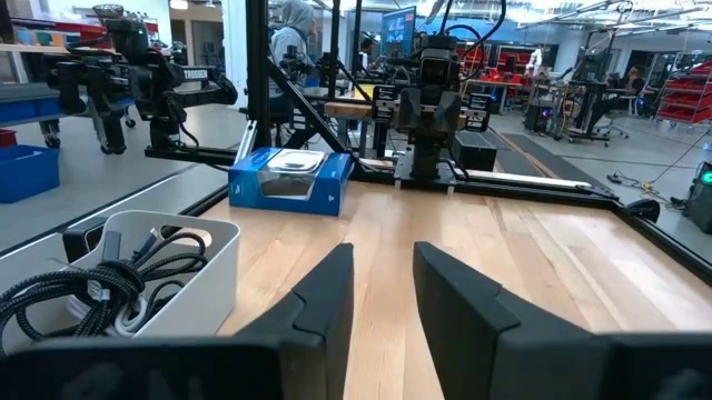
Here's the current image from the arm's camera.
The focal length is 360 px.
Prompt: Straight-line distance, the surface at (516,207) to the surface at (549,36) in mm?
Response: 4998 mm

Prompt: Straight-line distance, the surface at (525,73) to the surface at (441,86) in mm?
Response: 4846 mm

Prompt: Straight-line distance, the surface at (260,156) to the surface at (70,242) in mm?
Response: 330 mm

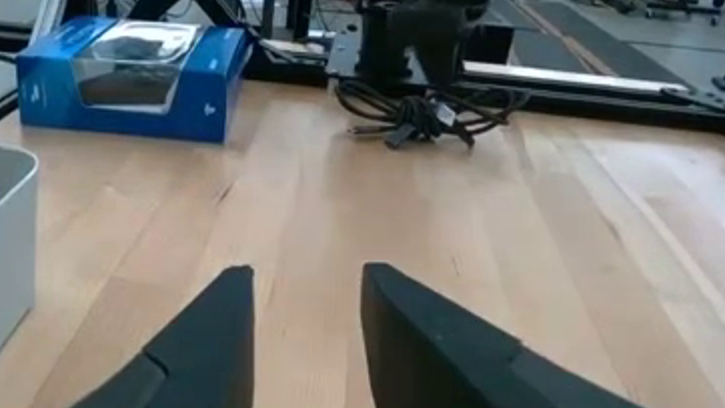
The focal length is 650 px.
Prompt: Straight-line distance, the surface at (259,293) to the surface at (493,269) in mm?
Response: 162 mm

Prompt: Straight-line distance, the surface at (171,51) to the surface at (639,9) in mm?
Response: 5044 mm

Prompt: Straight-line distance, the surface at (111,399) to the surface at (45,45) in mm?
Response: 569 mm

